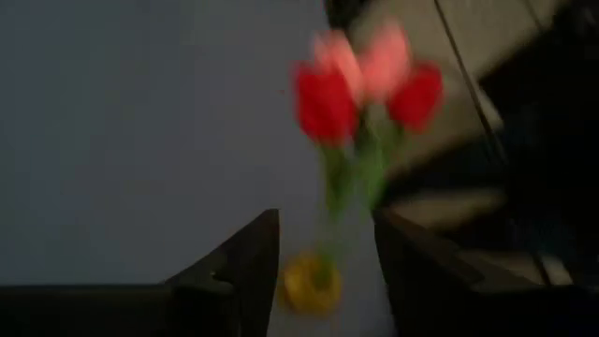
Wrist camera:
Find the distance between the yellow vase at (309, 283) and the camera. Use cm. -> 34.1 cm
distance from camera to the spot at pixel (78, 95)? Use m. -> 0.387 m
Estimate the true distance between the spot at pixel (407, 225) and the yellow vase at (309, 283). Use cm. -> 27.5 cm
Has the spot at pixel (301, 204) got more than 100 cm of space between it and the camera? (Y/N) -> N
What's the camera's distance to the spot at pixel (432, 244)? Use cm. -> 7.6 cm
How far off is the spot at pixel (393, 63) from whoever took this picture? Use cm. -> 19.6 cm
